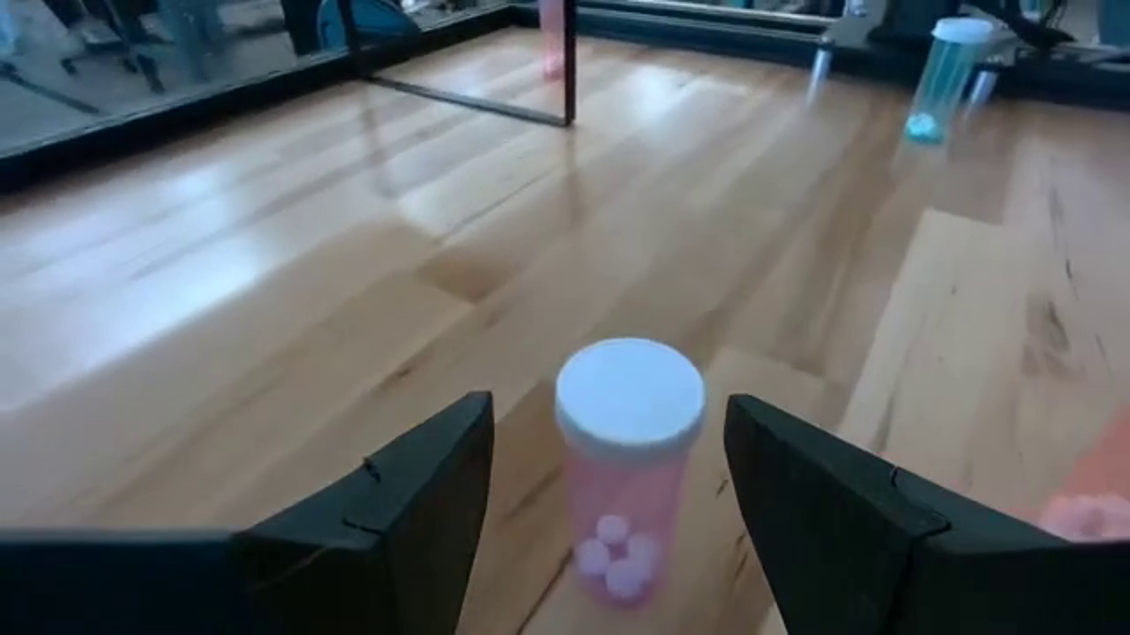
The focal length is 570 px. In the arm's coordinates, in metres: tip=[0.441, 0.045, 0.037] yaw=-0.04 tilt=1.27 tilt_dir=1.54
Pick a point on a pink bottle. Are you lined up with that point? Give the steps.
Pink bottle: pixel (627, 466)
Spot straight below the gripper: (621, 422)
Gap right in the image: about 0.000 m
Gap up in the image: about -0.016 m
Image right, in the arm's axes = (cos(yaw), sin(yaw)) = (cos(-0.04), sin(-0.04)) = (0.999, -0.040)
Image up, in the arm's axes = (-sin(yaw), cos(yaw)) = (0.040, 0.999)
Move = gap right * image right + gap up * image up = 0.000 * (0.999, -0.040) + (-0.016) * (0.040, 0.999) = (-0.001, -0.016) m
Target = tip + move = (0.441, 0.045) + (-0.001, -0.016) = (0.440, 0.029) m
Distance to move = sqrt((-0.001)^2 + (-0.016)^2) = 0.016 m
Lined up (within 0.02 m)? 0.016 < 0.02, so yes
